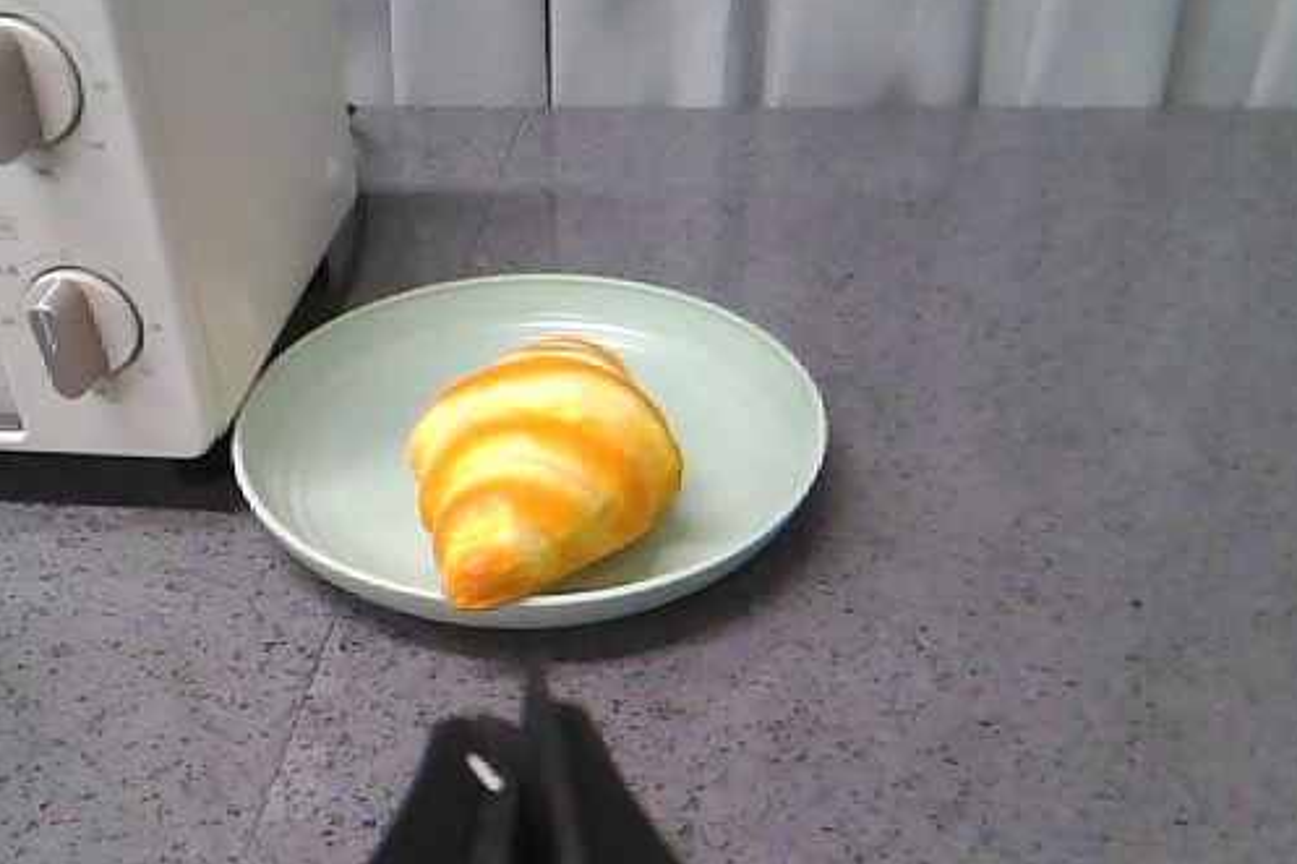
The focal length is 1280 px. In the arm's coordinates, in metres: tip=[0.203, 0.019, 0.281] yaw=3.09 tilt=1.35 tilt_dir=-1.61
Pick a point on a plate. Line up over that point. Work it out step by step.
Plate: pixel (327, 418)
Where the gripper would land: below the picture
Error right in the picture ≈ -0.074 m
Error up in the picture ≈ 0.313 m
Picture right, in the arm's axes = (cos(yaw), sin(yaw)) = (cos(3.09), sin(3.09)) = (-0.999, 0.052)
Picture up, in the arm's axes = (-sin(yaw), cos(yaw)) = (-0.052, -0.999)
Move = error right × picture right + error up × picture up = -0.074 × (-0.999, 0.052) + 0.313 × (-0.052, -0.999) = (0.058, -0.317) m
New position = tip + move = (0.203, 0.019) + (0.058, -0.317) = (0.261, -0.298) m
Length of the move = √(0.058² + (-0.317)²) = 0.322 m
Already lined up (within 0.02 m)? 0.322 ≥ 0.02, so no
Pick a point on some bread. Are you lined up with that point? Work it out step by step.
Bread: pixel (546, 463)
Where the gripper would land: below the picture
Error right in the picture ≈ 0.003 m
Error up in the picture ≈ 0.216 m
Picture right, in the arm's axes = (cos(yaw), sin(yaw)) = (cos(3.09), sin(3.09)) = (-0.999, 0.052)
Picture up, in the arm's axes = (-sin(yaw), cos(yaw)) = (-0.052, -0.999)
Move = error right × picture right + error up × picture up = 0.003 × (-0.999, 0.052) + 0.216 × (-0.052, -0.999) = (-0.014, -0.216) m
New position = tip + move = (0.203, 0.019) + (-0.014, -0.216) = (0.189, -0.197) m
Length of the move = √((-0.014)² + (-0.216)²) = 0.216 m
Lined up (within 0.02 m)? 0.216 ≥ 0.02, so no
